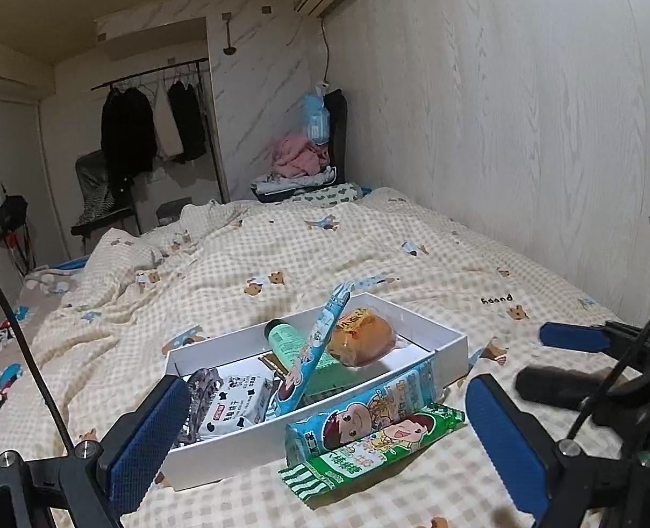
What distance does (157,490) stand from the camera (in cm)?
18.7

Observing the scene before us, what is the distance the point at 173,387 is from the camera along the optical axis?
95 millimetres

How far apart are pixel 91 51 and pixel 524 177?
3083 millimetres

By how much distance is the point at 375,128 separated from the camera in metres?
1.446

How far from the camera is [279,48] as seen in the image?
75.17 inches

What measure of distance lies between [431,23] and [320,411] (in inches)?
46.30

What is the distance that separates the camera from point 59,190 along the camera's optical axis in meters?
2.100

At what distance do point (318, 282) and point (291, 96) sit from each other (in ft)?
6.316

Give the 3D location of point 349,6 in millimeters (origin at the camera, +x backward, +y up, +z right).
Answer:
(-1284, 1300, 120)

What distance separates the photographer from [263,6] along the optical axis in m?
1.745

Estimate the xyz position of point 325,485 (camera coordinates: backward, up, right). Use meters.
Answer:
(-0.160, -0.128, 0.000)

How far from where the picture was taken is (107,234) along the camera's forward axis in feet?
2.975

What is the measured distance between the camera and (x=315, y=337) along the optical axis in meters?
0.256

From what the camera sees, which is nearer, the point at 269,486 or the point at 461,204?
the point at 269,486

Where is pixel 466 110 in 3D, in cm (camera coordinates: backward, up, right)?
(-87.0, 47.6, 42.9)

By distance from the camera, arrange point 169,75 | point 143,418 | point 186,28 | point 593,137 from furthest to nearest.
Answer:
point 169,75 → point 186,28 → point 593,137 → point 143,418

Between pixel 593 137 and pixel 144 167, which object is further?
pixel 144 167

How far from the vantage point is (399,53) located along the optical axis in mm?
1087

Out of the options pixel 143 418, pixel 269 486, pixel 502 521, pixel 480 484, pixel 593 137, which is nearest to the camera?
pixel 143 418

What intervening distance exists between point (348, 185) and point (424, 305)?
1.180 meters

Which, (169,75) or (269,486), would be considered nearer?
(269,486)

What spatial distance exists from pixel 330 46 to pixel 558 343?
1960mm

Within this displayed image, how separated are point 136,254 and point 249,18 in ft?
6.201
